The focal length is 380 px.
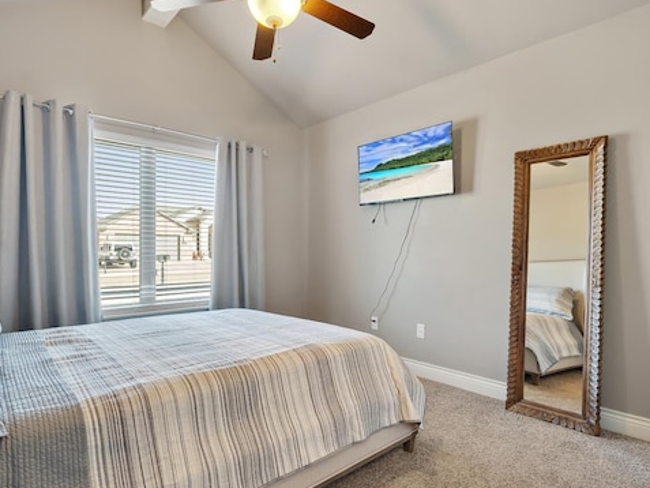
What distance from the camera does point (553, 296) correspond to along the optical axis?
248 cm

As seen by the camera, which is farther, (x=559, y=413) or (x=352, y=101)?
(x=352, y=101)

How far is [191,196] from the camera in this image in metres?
3.45

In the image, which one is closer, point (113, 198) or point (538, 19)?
point (538, 19)

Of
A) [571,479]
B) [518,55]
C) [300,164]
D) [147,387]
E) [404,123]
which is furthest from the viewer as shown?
[300,164]

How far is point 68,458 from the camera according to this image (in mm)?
977

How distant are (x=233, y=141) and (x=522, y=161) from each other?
2432 mm

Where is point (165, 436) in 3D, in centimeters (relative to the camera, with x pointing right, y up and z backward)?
(-50, -61, -115)

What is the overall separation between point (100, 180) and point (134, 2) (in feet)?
4.80

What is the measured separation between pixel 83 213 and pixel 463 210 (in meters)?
2.82

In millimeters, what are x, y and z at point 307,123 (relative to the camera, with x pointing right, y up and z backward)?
(-195, 1303, -4168)

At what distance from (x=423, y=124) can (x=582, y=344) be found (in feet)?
6.59

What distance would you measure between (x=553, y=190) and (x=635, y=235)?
52 centimetres

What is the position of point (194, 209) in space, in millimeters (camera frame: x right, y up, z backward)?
(-1200, 311, -3458)

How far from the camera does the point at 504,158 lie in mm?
2742

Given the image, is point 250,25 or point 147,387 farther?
point 250,25

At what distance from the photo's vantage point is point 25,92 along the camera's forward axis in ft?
8.47

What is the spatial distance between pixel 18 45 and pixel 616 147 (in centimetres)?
387

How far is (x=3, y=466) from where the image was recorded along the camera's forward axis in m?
0.90

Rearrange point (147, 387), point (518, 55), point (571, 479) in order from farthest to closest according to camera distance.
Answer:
point (518, 55) → point (571, 479) → point (147, 387)

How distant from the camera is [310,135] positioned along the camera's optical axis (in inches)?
166

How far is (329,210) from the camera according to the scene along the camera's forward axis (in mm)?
3990

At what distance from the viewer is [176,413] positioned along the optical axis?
3.92 feet
